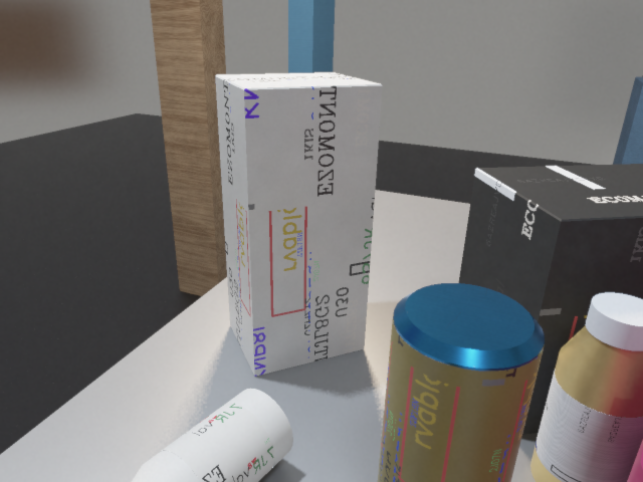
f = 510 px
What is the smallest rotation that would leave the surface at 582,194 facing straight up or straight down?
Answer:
approximately 0°
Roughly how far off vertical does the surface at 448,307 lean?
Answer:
approximately 90°
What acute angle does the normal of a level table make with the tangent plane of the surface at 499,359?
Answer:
approximately 45°
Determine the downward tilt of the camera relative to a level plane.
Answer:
approximately 24°
